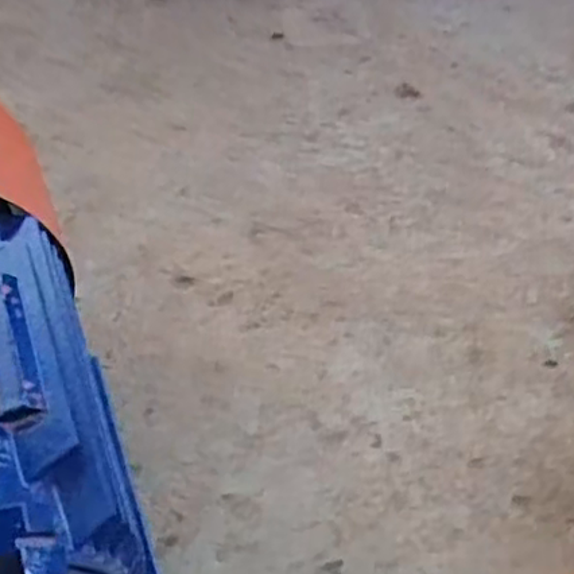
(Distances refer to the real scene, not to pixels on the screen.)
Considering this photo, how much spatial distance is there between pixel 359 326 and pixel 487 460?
0.557ft

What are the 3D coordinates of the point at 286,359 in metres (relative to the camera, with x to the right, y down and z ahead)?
(-0.001, 0.067, 0.781)

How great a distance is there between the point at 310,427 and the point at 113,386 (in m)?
0.182

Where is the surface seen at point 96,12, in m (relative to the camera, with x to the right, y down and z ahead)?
(-0.248, -0.357, 1.073)

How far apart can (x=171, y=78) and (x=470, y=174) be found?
14.75 inches

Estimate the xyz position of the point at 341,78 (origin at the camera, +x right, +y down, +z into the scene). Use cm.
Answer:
(6.4, -24.3, 96.6)

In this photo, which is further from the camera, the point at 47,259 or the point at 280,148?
the point at 280,148

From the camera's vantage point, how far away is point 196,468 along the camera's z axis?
0.720m

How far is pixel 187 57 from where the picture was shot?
1.011m

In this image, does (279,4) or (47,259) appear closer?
(47,259)

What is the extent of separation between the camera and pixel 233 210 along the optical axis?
0.884 meters

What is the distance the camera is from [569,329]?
80.9cm

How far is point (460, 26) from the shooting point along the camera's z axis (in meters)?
1.009

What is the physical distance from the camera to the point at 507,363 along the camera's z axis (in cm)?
78.9

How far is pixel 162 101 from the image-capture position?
978 mm

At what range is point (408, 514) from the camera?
702 mm

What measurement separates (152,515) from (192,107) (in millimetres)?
474

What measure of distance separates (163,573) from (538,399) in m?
0.363

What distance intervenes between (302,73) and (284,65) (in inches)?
0.90

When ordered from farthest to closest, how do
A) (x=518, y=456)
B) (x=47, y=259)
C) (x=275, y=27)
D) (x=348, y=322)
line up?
(x=275, y=27) > (x=348, y=322) > (x=518, y=456) > (x=47, y=259)

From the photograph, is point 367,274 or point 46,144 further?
point 46,144

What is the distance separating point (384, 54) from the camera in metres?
0.961

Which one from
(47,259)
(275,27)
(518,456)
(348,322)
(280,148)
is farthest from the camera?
(275,27)
